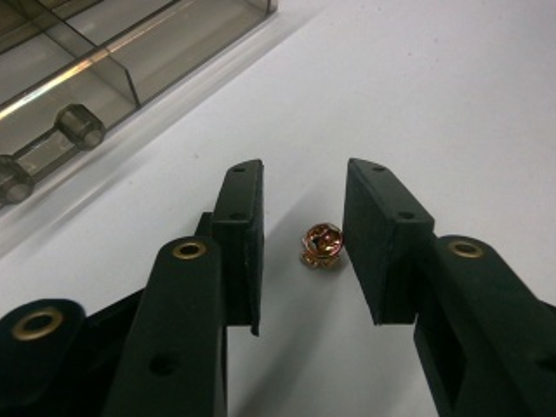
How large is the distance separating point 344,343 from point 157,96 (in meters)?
0.108

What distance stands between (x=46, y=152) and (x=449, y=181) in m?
0.127

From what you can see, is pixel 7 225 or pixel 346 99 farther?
pixel 346 99

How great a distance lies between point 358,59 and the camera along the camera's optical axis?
15.6 centimetres

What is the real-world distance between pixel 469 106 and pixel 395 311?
0.351 ft

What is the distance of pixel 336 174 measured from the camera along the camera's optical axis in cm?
12.8

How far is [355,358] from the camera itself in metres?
0.099

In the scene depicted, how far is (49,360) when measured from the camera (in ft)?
0.160

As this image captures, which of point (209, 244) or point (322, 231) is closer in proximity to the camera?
point (209, 244)

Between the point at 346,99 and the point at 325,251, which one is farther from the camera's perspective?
the point at 346,99

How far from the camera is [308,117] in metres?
0.140

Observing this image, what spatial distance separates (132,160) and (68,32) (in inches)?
2.72

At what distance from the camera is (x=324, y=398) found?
94 millimetres

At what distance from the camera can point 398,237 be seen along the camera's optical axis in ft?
0.222

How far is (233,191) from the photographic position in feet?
0.271

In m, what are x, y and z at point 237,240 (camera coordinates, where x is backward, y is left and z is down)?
(-0.071, 0.008, 0.006)

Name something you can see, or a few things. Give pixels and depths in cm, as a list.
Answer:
- drawer handle (40, 164): 10.8 cm
- white table sheet (516, 112): 14.4 cm

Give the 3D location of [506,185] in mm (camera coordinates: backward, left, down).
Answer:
(-127, -77, -8)
